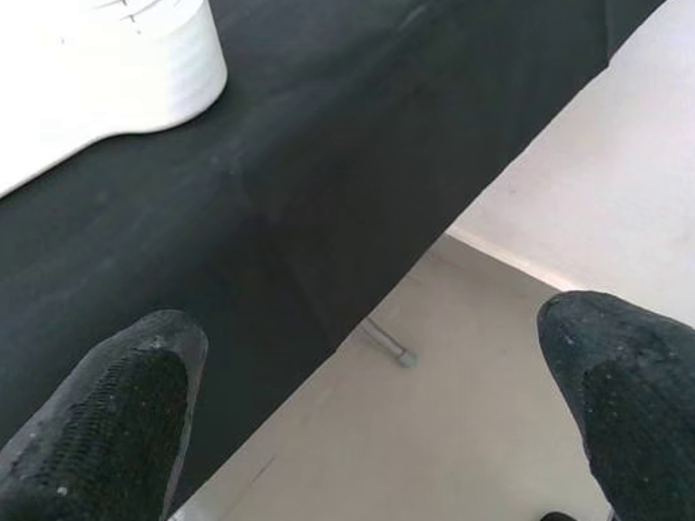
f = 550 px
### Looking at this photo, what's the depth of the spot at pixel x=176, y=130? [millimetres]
Roughly 259 millimetres

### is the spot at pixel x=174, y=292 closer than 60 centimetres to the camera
Yep

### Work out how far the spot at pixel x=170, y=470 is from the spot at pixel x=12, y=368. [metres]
Roughly 0.162 metres

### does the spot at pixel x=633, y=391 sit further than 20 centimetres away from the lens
Nope

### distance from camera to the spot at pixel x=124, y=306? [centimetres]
Roughly 22.5 centimetres

